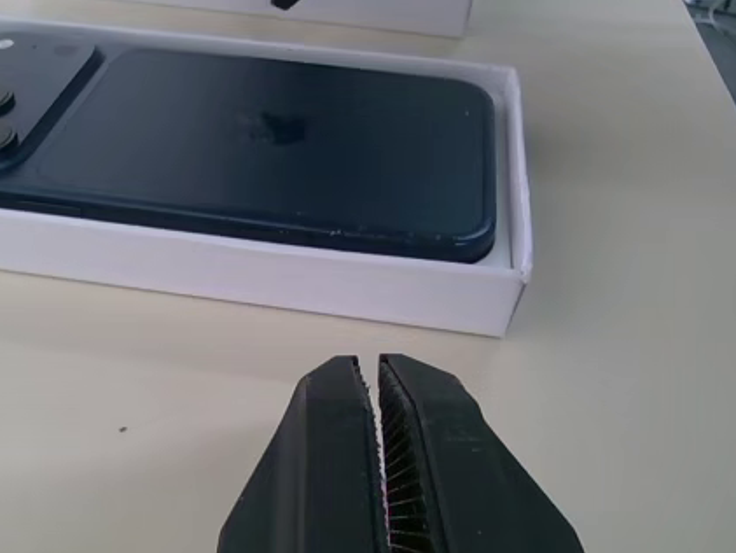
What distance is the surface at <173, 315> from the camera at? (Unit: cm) 16.3 cm.
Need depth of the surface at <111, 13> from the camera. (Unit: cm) 26.6 cm.
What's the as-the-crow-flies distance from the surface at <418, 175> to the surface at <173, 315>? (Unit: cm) 6.9 cm.
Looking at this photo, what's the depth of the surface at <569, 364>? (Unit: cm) 16.4 cm.
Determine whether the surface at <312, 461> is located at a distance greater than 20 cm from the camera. No.
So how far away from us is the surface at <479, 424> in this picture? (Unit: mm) 76 mm.
